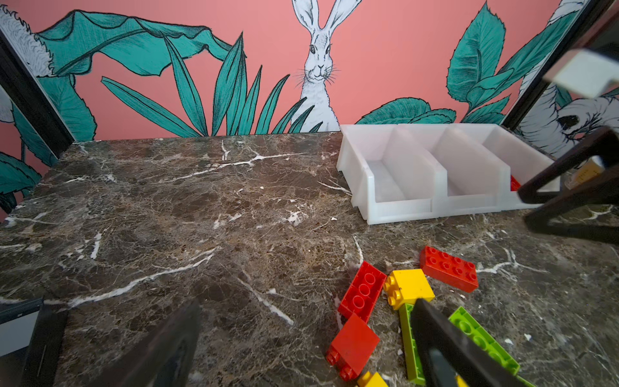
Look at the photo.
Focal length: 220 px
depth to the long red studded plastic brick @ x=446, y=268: 286 mm
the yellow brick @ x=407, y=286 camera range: 251 mm
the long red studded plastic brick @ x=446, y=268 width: 37 mm
